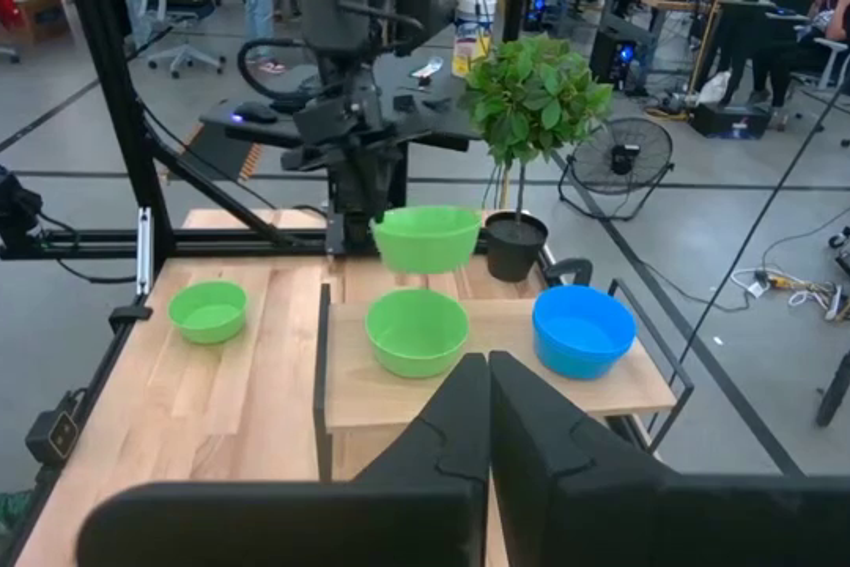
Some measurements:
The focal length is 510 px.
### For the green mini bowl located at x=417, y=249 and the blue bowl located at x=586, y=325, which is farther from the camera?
Looks like the blue bowl.

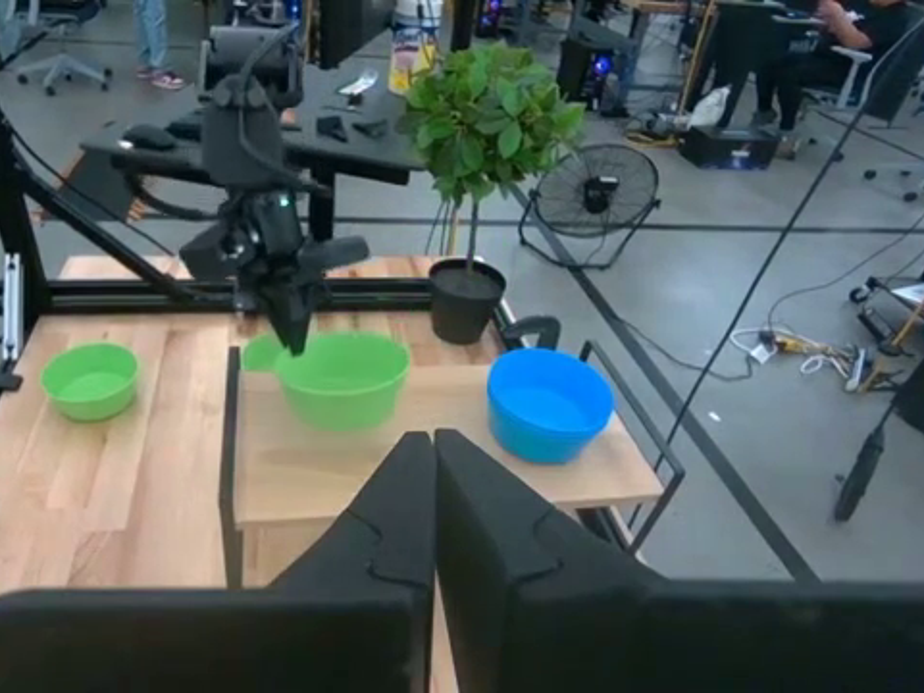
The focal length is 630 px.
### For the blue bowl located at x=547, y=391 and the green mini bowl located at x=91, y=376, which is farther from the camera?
Looks like the green mini bowl.

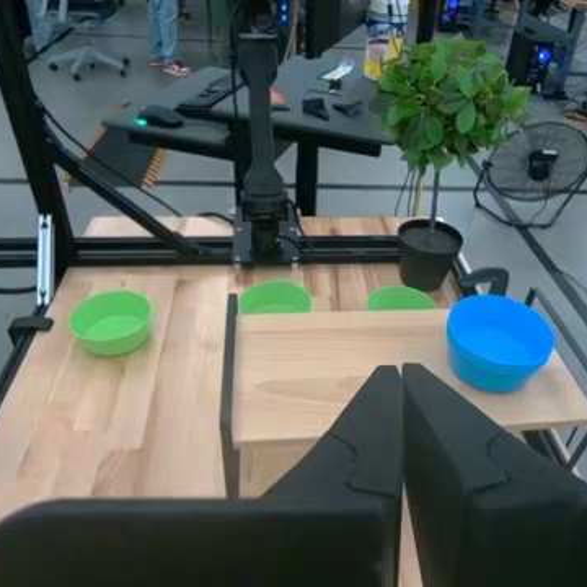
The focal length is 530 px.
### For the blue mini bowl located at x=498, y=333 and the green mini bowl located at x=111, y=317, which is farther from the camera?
Looks like the green mini bowl.

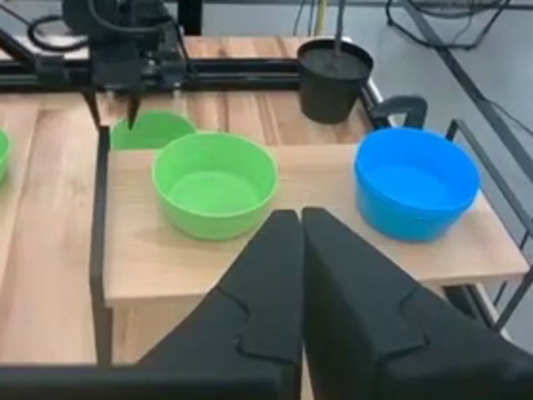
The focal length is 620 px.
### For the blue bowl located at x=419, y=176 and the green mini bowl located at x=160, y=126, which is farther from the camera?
Looks like the green mini bowl.

